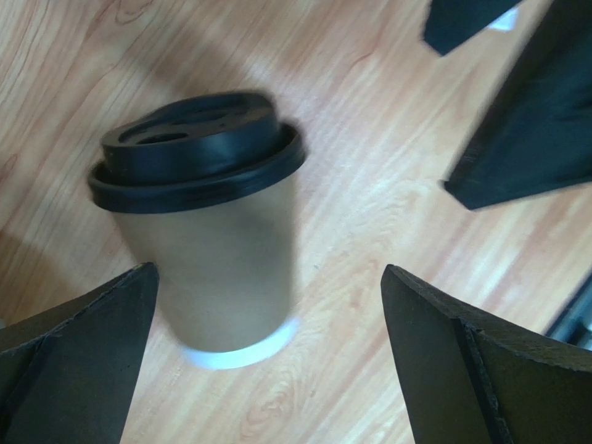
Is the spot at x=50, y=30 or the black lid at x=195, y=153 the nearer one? The black lid at x=195, y=153 is closest.
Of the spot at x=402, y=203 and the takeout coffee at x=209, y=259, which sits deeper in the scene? It would be the spot at x=402, y=203.
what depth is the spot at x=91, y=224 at About 20.0 cm from the camera.
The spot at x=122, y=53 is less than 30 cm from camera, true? Yes
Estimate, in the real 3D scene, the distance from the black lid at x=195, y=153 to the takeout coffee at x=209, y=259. I'd say 3.9 cm.
